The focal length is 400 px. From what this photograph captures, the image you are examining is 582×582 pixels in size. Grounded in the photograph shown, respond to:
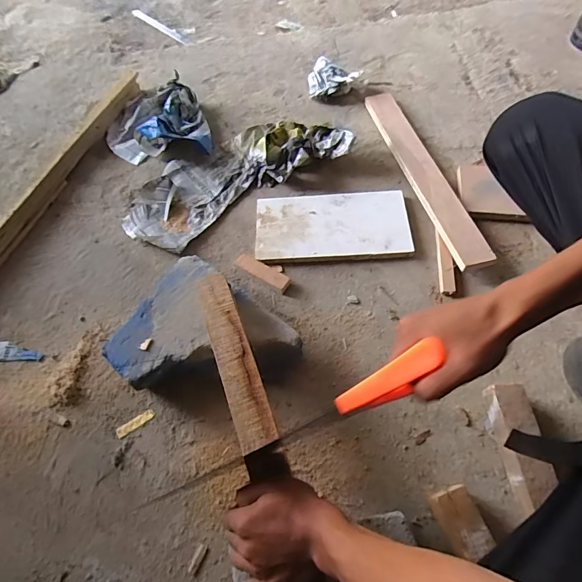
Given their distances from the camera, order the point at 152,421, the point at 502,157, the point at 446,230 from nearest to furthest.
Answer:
the point at 502,157 < the point at 152,421 < the point at 446,230

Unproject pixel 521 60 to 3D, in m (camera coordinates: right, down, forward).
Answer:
(0.537, -0.535, 0.928)

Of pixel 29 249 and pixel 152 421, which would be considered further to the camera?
pixel 29 249

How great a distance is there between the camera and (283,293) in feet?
2.198

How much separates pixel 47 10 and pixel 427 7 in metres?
1.104

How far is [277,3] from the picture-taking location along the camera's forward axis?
45.61 inches

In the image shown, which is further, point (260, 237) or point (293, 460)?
point (260, 237)

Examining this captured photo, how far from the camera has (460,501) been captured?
1.571ft

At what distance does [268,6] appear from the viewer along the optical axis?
1158 millimetres

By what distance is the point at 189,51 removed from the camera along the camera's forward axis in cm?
101.5

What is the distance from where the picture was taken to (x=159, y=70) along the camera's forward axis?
3.195 feet

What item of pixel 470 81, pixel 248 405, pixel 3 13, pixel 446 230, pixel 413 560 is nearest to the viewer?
pixel 413 560

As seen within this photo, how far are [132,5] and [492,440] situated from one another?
55.32 inches

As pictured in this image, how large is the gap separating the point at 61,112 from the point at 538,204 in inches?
38.64

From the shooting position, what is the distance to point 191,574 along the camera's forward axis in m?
0.494

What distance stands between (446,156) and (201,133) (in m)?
0.495

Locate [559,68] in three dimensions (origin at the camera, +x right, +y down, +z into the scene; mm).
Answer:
(613, -508, 912)

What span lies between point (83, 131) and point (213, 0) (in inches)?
26.18

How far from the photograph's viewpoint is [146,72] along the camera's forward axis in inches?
38.13

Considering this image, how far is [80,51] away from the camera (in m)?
1.037

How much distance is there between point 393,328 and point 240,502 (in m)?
0.343

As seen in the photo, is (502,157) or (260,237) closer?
(502,157)

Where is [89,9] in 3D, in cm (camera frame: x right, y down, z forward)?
(-58.4, -81.6, 115.5)
